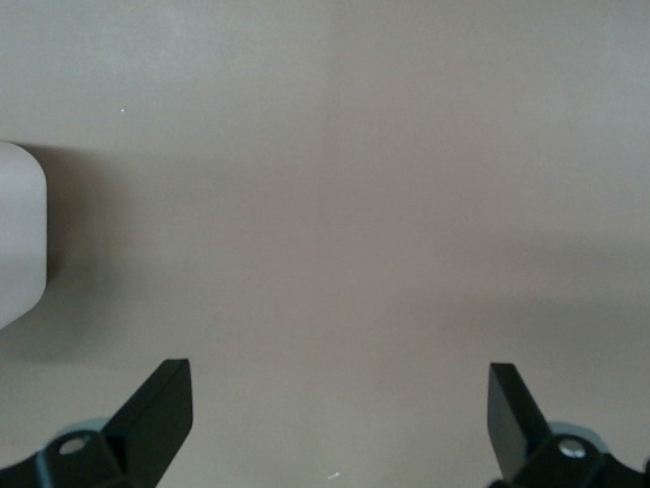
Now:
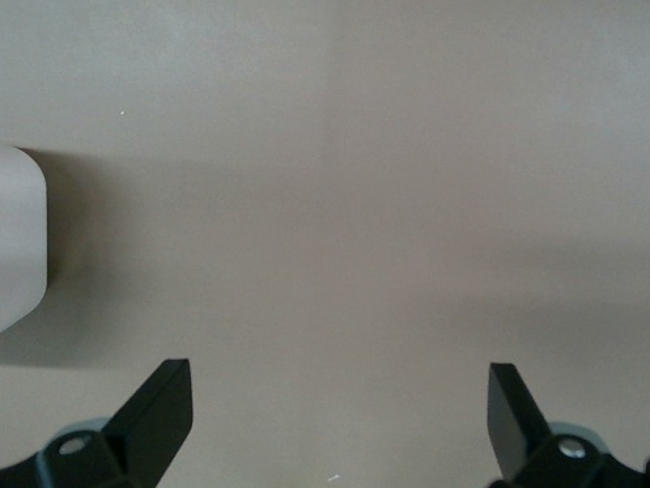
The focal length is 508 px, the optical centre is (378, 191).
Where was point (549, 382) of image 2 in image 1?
[550, 381]
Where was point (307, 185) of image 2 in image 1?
[308, 182]
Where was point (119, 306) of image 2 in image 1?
[118, 304]
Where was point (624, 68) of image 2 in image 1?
[625, 66]
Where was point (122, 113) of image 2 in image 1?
[122, 109]
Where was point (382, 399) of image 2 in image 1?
[382, 398]
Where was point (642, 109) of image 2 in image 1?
[643, 107]
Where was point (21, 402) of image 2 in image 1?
[19, 399]
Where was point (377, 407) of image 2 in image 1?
[376, 406]
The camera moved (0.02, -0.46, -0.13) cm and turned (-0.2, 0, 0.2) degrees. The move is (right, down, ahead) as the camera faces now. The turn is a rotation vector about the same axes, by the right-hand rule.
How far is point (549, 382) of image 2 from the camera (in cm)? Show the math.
In image 1: (550, 381)
Lens distortion: small
Corrected for the turn = (550, 381) rotated by (0.2, 0, -0.2) degrees = (550, 378)
Disparity in y = 378 - 382 = -4 px, too small to triangulate
Depth by eye ≈ 60.1 cm
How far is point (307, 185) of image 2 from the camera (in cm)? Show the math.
In image 1: (308, 182)
Lens distortion: small
Corrected for the turn = (308, 182) rotated by (0.2, 0, -0.2) degrees = (308, 180)
Disparity in y = 180 - 185 = -5 px, too small to triangulate
Depth by eye ≈ 56.7 cm
